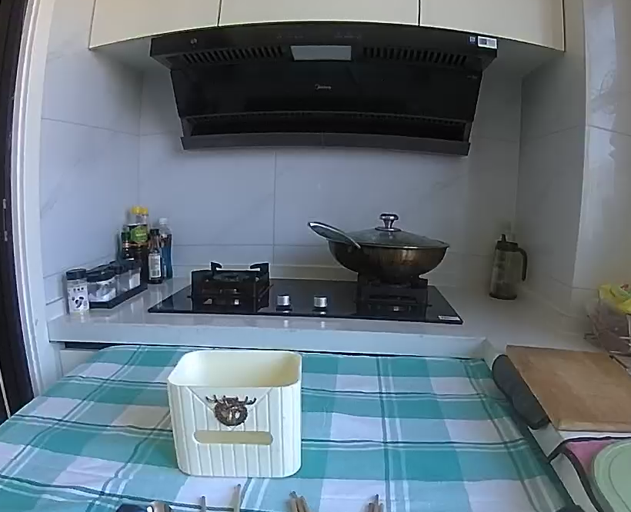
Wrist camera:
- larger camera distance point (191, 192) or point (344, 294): Point (191, 192).
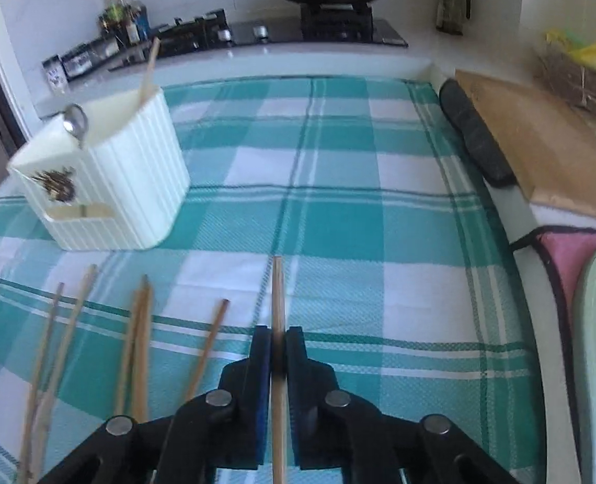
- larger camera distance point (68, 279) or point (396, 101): Point (396, 101).
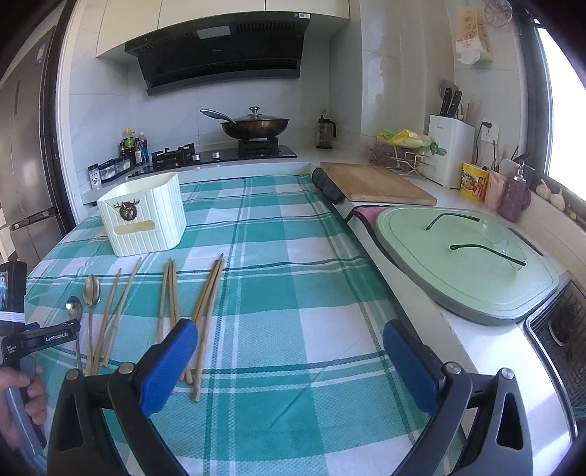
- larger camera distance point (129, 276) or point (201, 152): Point (201, 152).
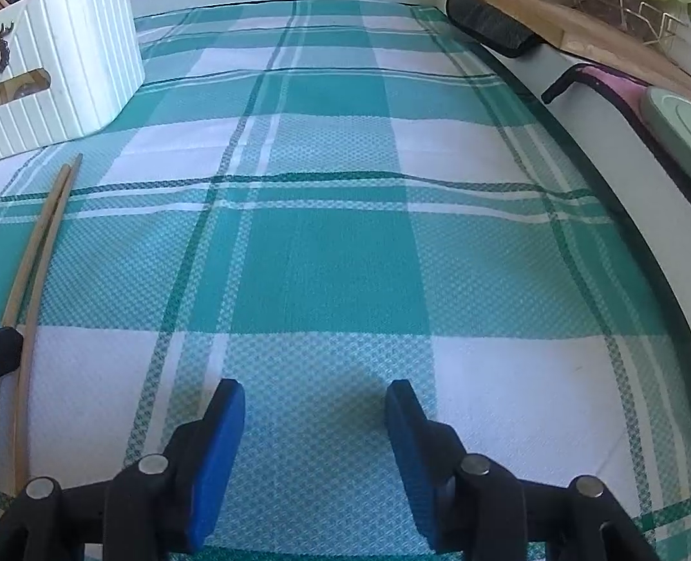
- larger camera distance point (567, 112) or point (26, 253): Point (567, 112).
